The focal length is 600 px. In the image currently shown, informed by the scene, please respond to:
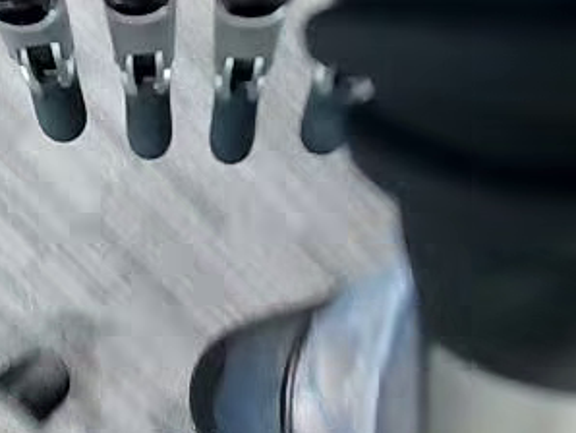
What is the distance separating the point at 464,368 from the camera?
0.07 metres

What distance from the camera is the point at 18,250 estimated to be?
56.4 centimetres

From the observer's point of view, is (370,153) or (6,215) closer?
(370,153)

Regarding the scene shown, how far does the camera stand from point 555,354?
6.5 centimetres

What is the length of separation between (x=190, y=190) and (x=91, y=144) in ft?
0.36

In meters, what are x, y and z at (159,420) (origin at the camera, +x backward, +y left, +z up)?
(-0.582, 0.128, -0.203)

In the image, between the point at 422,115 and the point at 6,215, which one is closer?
the point at 422,115

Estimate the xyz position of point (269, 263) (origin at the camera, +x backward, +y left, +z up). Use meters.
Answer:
(-0.656, 0.021, -0.052)

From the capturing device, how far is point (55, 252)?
57.6 centimetres

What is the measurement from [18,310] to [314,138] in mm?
472

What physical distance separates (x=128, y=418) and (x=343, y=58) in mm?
574

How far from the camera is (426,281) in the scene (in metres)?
0.07

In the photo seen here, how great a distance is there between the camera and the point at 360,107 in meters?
0.07

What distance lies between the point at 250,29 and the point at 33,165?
50.0 centimetres

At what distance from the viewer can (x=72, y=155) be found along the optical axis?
0.60m

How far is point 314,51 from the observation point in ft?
0.22

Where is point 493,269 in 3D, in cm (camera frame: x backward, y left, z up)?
(-6.2, -2.0, -0.5)

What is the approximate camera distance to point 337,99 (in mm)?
149

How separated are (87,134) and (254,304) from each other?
24.7 centimetres

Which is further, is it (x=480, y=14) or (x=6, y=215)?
(x=6, y=215)
